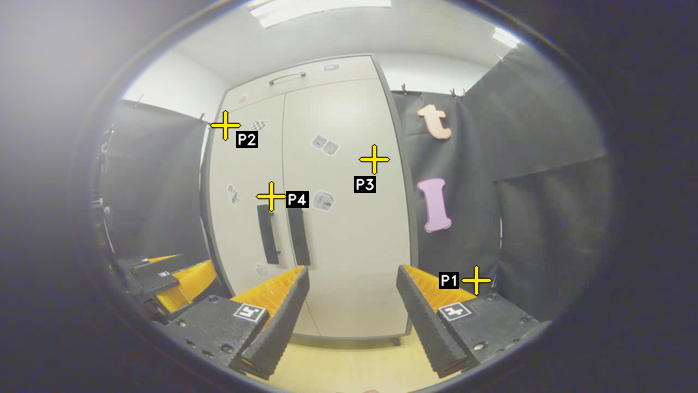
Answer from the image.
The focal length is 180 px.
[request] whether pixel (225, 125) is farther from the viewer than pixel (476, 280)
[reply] no
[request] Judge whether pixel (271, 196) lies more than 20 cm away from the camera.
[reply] yes
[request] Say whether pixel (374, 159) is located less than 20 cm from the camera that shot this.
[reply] no
